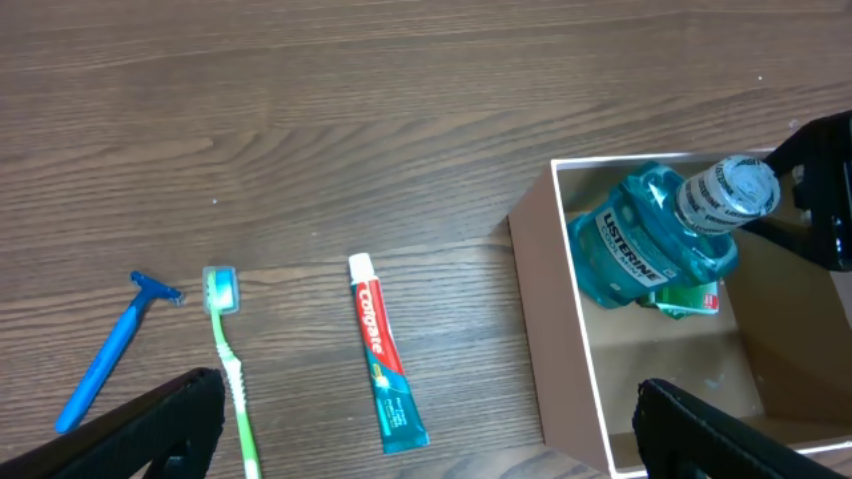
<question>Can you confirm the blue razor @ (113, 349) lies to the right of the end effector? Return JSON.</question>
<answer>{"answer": false}</answer>
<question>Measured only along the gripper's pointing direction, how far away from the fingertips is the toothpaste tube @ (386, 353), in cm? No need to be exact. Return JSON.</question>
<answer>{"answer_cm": 17}</answer>
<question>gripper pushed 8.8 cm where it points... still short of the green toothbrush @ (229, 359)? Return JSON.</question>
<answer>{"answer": true}</answer>
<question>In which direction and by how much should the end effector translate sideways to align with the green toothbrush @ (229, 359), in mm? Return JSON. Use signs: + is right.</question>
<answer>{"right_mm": -143}</answer>
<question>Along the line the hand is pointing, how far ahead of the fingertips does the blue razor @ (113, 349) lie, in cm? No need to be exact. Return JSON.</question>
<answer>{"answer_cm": 17}</answer>
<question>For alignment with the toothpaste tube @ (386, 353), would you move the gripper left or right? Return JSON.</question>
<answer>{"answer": "left"}</answer>
